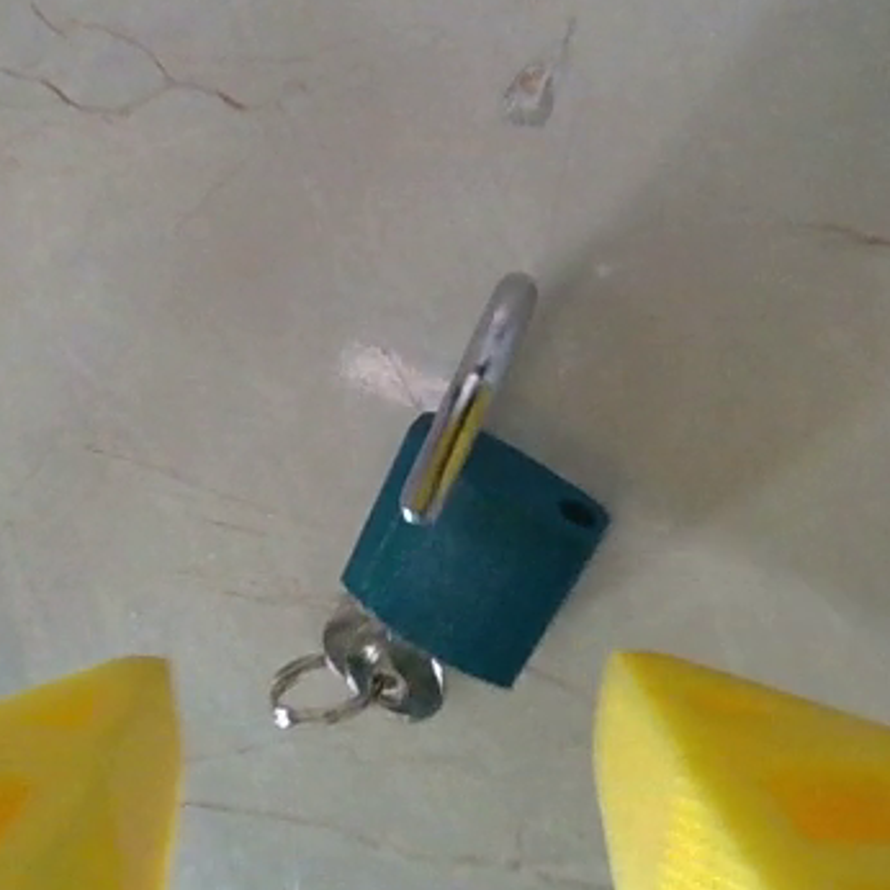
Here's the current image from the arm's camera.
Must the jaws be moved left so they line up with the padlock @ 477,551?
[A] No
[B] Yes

[A]

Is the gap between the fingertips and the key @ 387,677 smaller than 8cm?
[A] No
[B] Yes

[B]

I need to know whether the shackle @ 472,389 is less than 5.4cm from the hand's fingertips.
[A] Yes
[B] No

[A]

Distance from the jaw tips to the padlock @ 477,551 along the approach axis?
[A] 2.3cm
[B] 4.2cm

[A]

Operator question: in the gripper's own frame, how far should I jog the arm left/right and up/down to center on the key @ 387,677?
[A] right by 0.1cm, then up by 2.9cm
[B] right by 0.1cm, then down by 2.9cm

[B]

